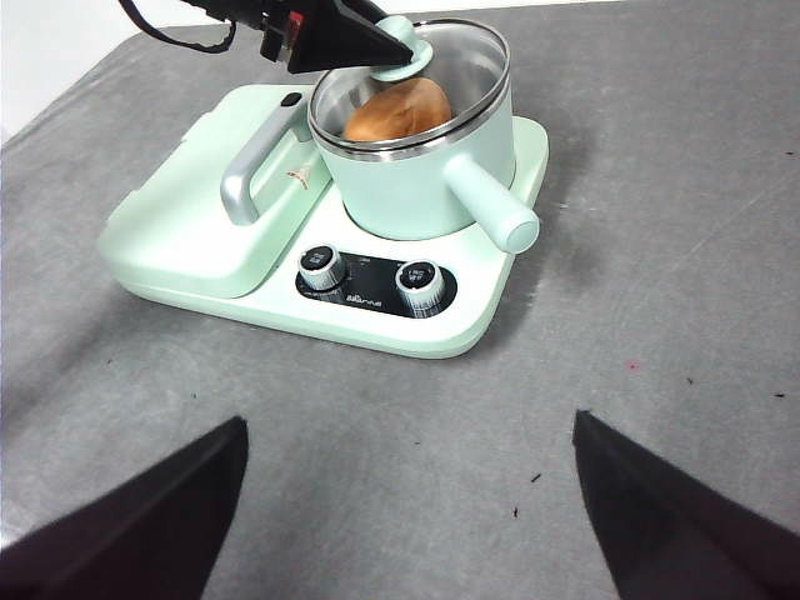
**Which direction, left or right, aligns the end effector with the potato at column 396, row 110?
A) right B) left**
B

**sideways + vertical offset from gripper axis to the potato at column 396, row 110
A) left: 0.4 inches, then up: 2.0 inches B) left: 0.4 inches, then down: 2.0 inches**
A

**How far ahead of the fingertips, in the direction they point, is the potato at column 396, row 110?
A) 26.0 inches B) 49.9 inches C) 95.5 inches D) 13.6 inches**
D

